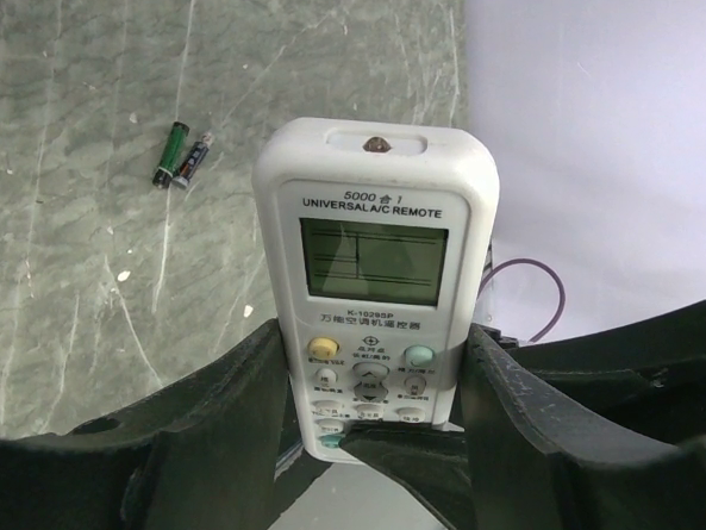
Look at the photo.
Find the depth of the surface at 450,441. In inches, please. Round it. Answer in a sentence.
In this image, the depth of the surface at 450,441 is roughly 6 inches.

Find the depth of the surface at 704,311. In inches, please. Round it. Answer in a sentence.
In this image, the depth of the surface at 704,311 is roughly 6 inches.

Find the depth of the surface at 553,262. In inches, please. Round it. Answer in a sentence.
In this image, the depth of the surface at 553,262 is roughly 29 inches.

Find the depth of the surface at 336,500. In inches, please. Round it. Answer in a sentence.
In this image, the depth of the surface at 336,500 is roughly 21 inches.

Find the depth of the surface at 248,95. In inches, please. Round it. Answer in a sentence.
In this image, the depth of the surface at 248,95 is roughly 15 inches.

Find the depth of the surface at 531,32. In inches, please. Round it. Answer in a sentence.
In this image, the depth of the surface at 531,32 is roughly 26 inches.

